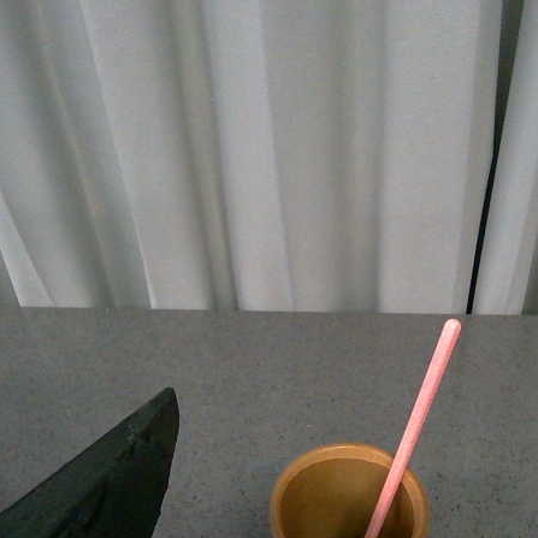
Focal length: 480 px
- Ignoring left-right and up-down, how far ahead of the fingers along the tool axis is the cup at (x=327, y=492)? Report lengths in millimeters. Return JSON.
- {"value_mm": 117}
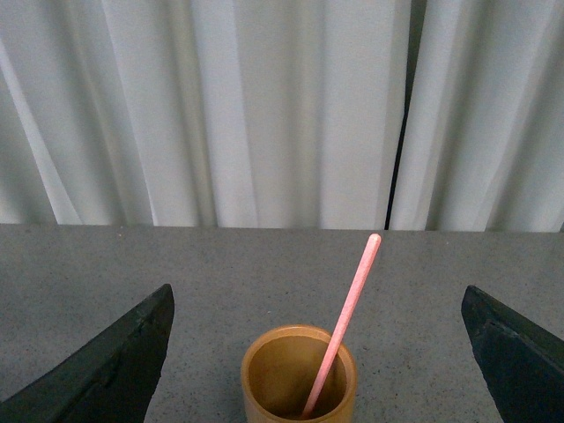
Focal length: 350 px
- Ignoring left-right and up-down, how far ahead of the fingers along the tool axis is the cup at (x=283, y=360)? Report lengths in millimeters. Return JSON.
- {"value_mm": 117}
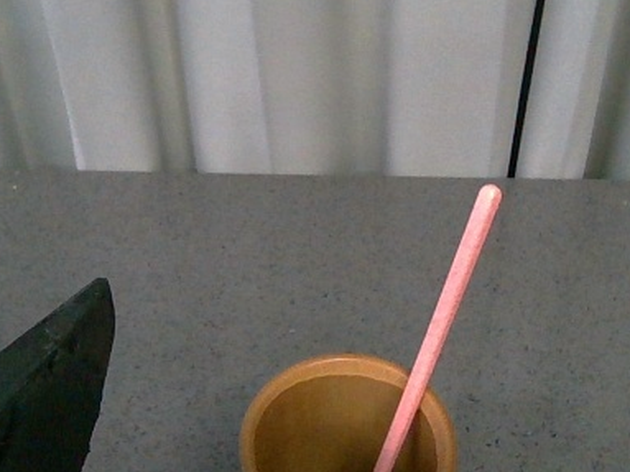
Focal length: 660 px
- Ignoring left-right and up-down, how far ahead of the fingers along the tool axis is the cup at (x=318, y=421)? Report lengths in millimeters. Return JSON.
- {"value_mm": 117}
